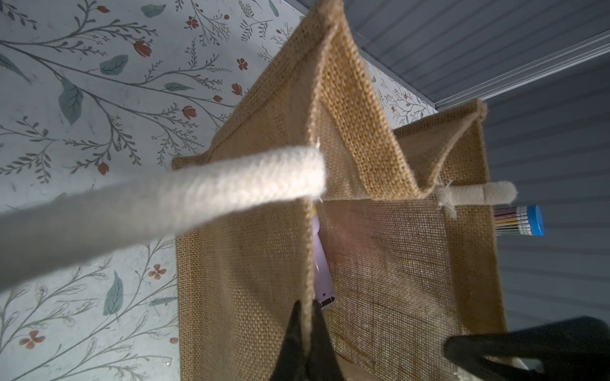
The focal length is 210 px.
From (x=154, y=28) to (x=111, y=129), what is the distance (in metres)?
0.126

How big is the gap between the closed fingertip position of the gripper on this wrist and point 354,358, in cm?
18.0

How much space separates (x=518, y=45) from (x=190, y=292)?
2.697 feet

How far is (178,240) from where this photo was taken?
233 mm

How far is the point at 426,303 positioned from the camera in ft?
0.591

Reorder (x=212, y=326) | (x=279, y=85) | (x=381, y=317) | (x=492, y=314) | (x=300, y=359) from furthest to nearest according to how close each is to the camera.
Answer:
(x=381, y=317), (x=212, y=326), (x=492, y=314), (x=279, y=85), (x=300, y=359)

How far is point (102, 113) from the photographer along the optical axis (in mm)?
211

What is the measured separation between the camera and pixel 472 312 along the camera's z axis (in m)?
0.155

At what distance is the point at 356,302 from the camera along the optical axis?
0.231 metres

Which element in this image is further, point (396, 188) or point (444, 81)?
point (444, 81)

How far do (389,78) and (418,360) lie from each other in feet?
1.848

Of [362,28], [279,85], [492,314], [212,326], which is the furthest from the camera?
[362,28]

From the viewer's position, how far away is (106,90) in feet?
0.704

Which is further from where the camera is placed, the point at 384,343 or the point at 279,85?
the point at 384,343

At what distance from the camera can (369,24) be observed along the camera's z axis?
46.3cm

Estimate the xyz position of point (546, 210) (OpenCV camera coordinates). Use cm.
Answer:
(64.7, 5.1, 56.7)

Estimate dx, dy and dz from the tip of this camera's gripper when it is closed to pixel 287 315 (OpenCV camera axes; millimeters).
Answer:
(-8, 7, 8)

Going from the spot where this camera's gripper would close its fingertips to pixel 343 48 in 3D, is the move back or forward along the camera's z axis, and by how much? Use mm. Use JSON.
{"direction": "back", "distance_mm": 26}

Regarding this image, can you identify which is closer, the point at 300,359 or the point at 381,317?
the point at 300,359

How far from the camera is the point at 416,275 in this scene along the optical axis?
18.7 cm

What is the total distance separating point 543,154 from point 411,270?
0.674 meters

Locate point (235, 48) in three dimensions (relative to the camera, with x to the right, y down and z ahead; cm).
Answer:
(-9.8, -19.1, 30.6)

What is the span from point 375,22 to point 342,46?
50.6 centimetres

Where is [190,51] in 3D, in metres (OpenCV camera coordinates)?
(-0.143, -0.164, 0.268)

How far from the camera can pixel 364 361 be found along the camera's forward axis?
8.45 inches

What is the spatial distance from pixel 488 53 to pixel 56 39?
802 mm

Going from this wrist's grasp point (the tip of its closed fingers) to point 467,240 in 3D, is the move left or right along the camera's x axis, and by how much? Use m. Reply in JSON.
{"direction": "right", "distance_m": 0.121}
